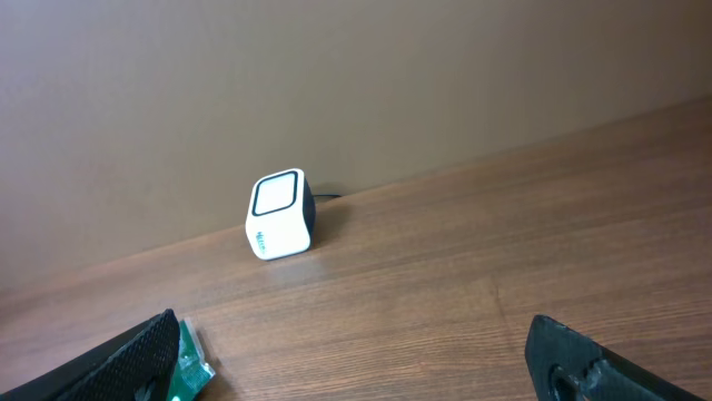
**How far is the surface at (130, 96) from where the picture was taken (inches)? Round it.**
23in

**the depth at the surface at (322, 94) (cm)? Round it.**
57cm

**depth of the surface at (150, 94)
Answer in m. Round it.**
0.58m

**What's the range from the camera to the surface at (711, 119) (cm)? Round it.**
48cm

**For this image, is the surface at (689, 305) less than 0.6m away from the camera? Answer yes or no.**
Yes

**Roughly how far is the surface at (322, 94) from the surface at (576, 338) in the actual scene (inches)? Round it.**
21in

